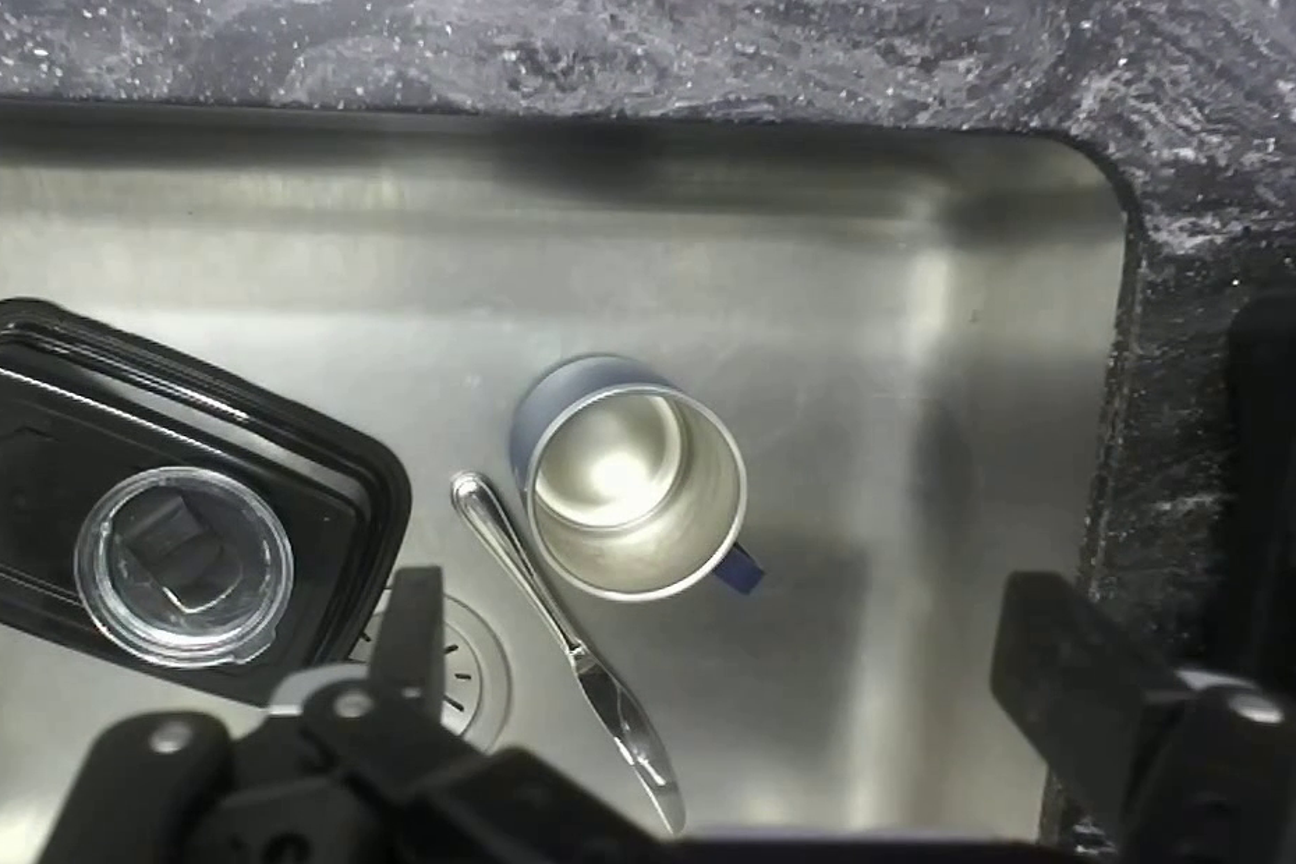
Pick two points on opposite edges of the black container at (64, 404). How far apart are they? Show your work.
True size ≈ 13.7 cm
Opposite edges: (92, 653), (202, 363)
Apparent size = √((202 − 92)² + (653 − 363)²) = 310 px
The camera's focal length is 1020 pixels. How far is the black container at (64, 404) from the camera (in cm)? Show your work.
Depth = focal length × true size ÷ apparent size = 1020 × 13.7 ÷ 310 = 45.1 cm
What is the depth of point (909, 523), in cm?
51.7
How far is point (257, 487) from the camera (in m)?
0.44
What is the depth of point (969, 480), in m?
0.48
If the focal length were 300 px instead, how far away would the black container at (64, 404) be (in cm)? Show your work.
Depth = focal length × true size ÷ apparent size = 300 × 13.7 ÷ 310 = 13.3 cm
